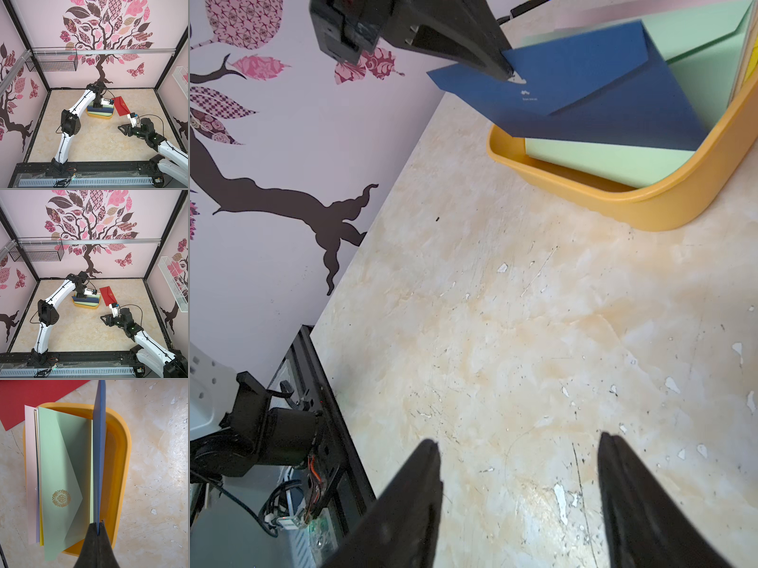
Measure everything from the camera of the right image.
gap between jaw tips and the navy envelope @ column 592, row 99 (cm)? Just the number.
20
